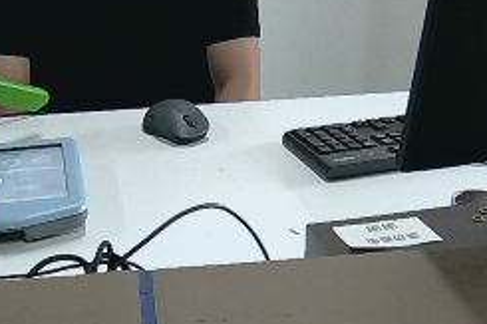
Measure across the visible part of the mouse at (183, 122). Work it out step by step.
Actual span ≈ 8.6 cm
Edges: (144, 122), (207, 122)
Apparent span = 207 - 144 = 63 px
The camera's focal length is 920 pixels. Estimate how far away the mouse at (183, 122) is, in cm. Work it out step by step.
Distance = focal length * actual span / apparent span = 920 * 8.6 / 63 = 125.6 cm
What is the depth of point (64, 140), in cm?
111.1
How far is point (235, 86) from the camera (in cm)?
149.8
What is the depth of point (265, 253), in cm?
90.3
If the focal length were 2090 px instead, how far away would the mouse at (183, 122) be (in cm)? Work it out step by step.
Distance = focal length * actual span / apparent span = 2090 * 8.6 / 63 = 285.3 cm
